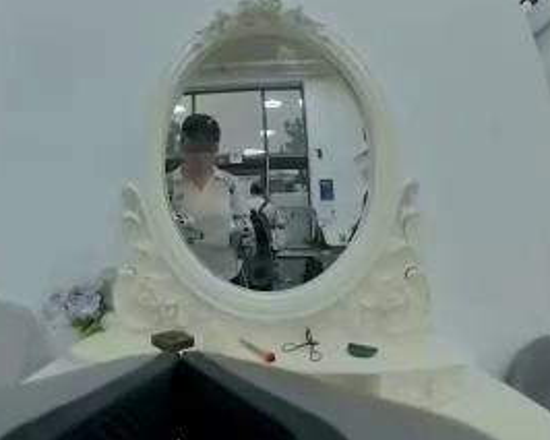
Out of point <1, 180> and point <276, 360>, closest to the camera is point <276, 360>.
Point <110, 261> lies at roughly 0.630 metres from the camera.
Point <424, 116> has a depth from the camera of 0.682 metres.
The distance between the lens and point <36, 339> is 0.578 metres.
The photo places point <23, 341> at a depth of 0.570 metres.
